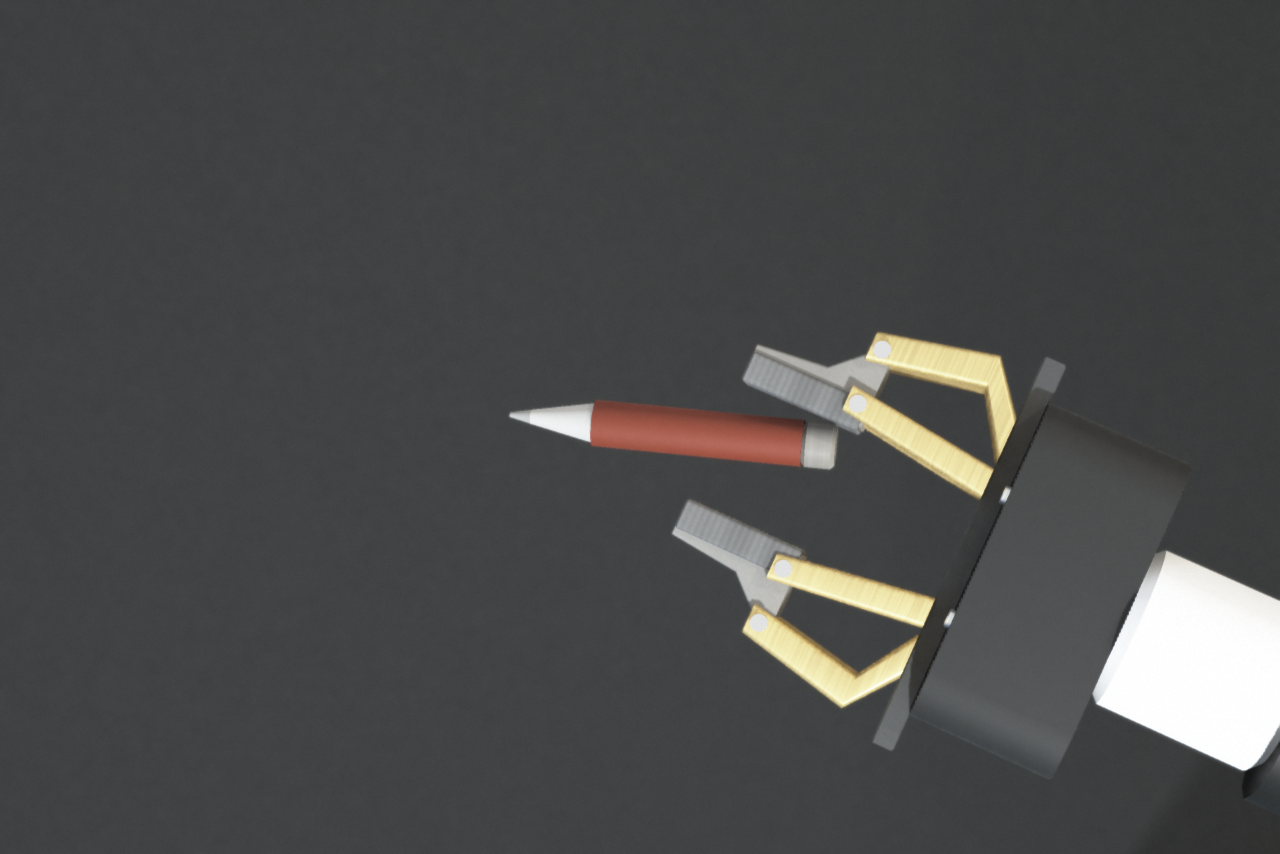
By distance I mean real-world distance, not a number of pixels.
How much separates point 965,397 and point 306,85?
531mm

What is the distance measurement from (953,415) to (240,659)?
54.7 cm

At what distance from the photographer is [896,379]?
1.73 metres

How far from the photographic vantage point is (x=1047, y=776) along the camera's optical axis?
59.7cm

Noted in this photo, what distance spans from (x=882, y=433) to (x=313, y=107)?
119.6cm

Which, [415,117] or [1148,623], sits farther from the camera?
[415,117]

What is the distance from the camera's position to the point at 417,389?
173.2 cm

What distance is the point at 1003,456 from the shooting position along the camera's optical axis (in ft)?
1.98

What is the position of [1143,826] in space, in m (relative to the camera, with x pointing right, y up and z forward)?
(0.365, -0.290, 1.727)

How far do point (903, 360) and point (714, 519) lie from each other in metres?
0.06

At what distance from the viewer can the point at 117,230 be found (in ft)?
5.69

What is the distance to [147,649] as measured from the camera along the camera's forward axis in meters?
1.73

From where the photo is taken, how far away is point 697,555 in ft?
5.68

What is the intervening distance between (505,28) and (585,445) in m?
0.31

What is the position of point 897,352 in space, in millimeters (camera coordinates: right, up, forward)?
(65, 19, 603)

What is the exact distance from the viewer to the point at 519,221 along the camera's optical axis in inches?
68.32

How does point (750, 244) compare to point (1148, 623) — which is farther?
point (750, 244)

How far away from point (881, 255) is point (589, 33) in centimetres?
26.8

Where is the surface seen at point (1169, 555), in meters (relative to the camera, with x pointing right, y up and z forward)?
(0.133, -0.032, 0.597)

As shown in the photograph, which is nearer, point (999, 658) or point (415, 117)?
point (999, 658)

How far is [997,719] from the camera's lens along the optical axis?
1.940ft
